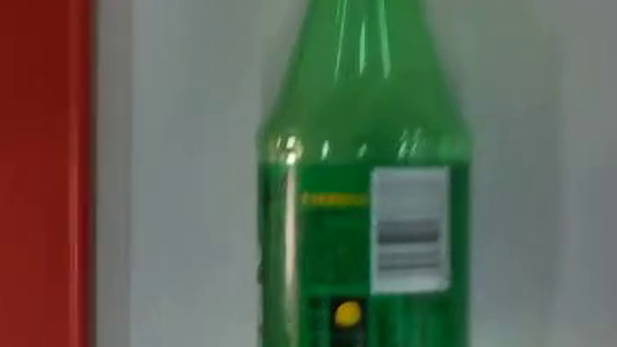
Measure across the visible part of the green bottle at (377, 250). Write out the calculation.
True size: about 6.1 cm
Opposite edges: (259, 250), (469, 250)
Apparent size = 469 - 259 = 210 px
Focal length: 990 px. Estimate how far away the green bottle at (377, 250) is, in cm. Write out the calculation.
Distance from the camera = focal length * true size / apparent size = 990 * 6.1 / 210 = 28.8 cm
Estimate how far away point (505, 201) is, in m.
0.32
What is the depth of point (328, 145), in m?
0.28
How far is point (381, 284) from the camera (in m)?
0.27
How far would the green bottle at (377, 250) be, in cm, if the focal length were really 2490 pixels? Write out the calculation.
Distance from the camera = focal length * true size / apparent size = 2490 * 6.1 / 210 = 72.3 cm
